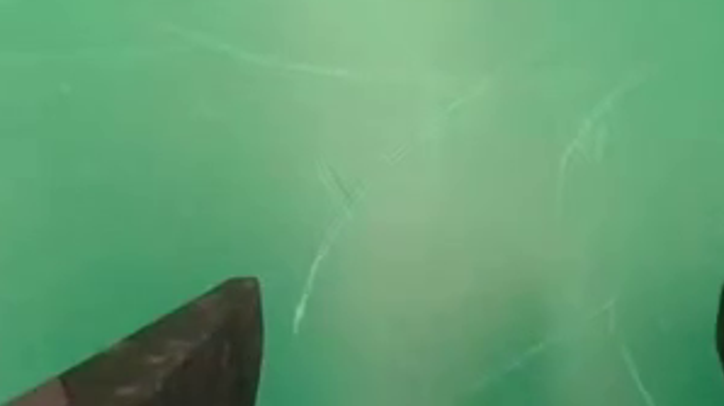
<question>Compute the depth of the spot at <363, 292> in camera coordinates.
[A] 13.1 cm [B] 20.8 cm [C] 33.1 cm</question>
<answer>A</answer>
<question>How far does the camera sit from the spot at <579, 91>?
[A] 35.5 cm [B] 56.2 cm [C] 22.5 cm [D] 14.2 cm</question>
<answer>D</answer>
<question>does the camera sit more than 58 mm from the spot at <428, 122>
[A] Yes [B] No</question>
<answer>A</answer>
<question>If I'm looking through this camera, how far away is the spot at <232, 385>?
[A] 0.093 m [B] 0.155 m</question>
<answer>A</answer>
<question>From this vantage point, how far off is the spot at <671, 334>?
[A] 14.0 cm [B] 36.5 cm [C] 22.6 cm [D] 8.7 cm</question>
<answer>A</answer>
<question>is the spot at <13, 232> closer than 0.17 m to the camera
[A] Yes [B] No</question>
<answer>A</answer>
